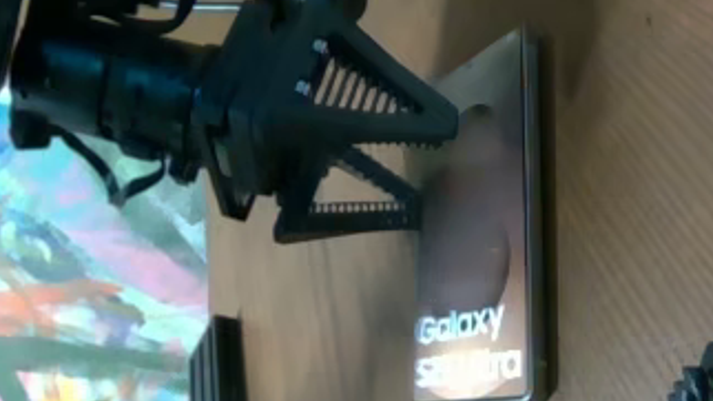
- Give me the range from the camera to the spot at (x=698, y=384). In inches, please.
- About 4 inches from the camera.
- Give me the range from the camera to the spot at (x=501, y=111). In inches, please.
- About 13 inches from the camera.
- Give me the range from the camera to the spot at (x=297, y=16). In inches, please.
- About 11 inches from the camera.
